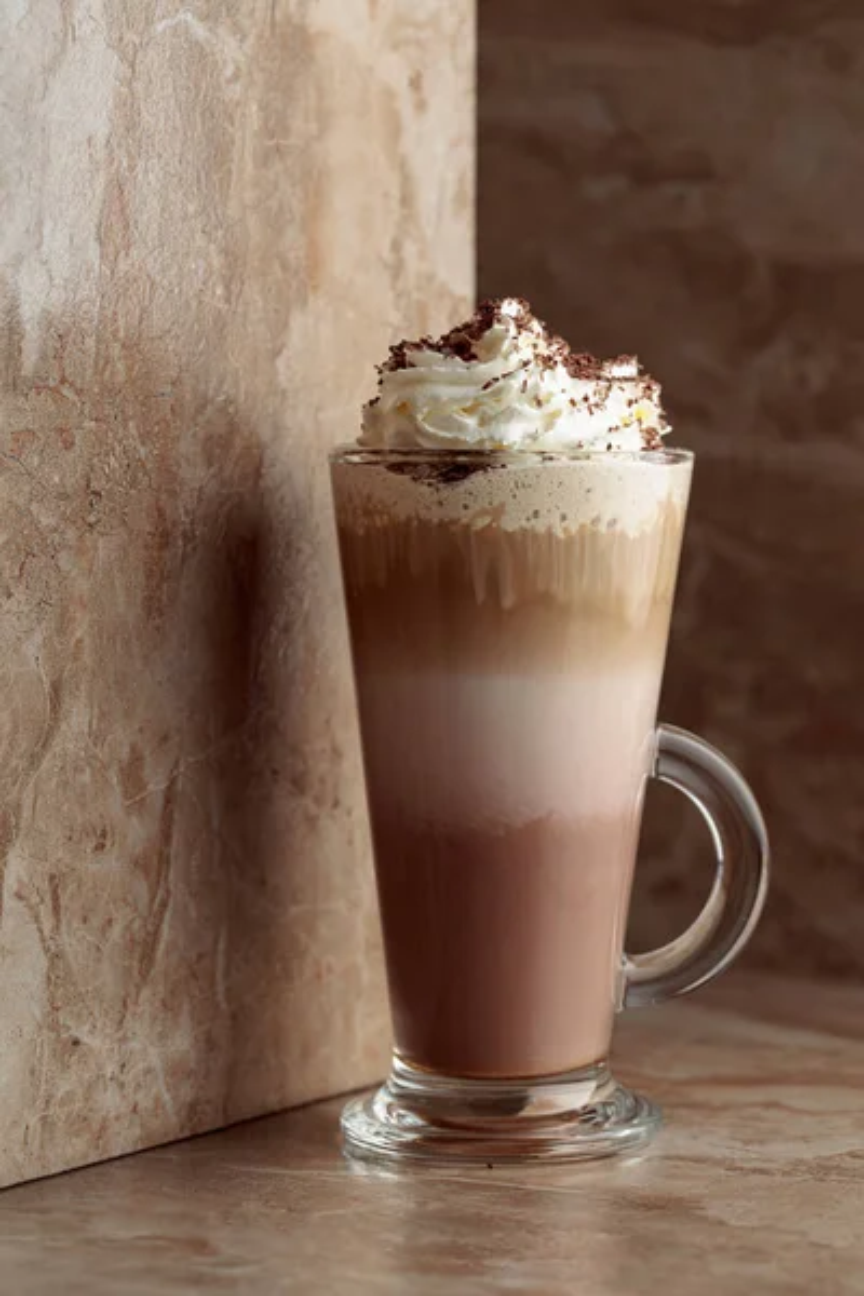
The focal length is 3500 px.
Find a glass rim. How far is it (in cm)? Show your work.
Position in the image: (510, 454)
Endpoints: (333, 454), (692, 459)
Apparent size = sqrt((692 - 333)^2 + (459 - 454)^2) = 359 px
Actual size: about 7.6 cm
Depth = focal length * actual size / apparent size = 3500 * 7.6 / 359 = 74.1 cm
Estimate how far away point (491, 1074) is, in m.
0.749
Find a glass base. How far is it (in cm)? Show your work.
Position in the image: (497, 1119)
Endpoints: (342, 1122), (659, 1115)
Apparent size = sqrt((659 - 342)^2 + (1122 - 1115)^2) = 317 px
Actual size: about 6.8 cm
Depth = focal length * actual size / apparent size = 3500 * 6.8 / 317 = 75.1 cm
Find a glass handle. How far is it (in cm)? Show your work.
Position in the image: (729, 880)
Endpoints: (685, 992), (722, 757)
Apparent size = sqrt((722 - 685)^2 + (992 - 757)^2) = 238 px
Actual size: about 5.3 cm
Depth = focal length * actual size / apparent size = 3500 * 5.3 / 238 = 77.9 cm
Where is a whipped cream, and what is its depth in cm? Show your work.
Position in the image: (510, 392)
Endpoints: (379, 385), (659, 398)
Apparent size = sqrt((659 - 379)^2 + (398 - 385)^2) = 280 px
Actual size: about 5.9 cm
Depth = focal length * actual size / apparent size = 3500 * 5.9 / 280 = 73.8 cm
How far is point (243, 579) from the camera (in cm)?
76.9
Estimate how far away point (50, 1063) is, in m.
0.729
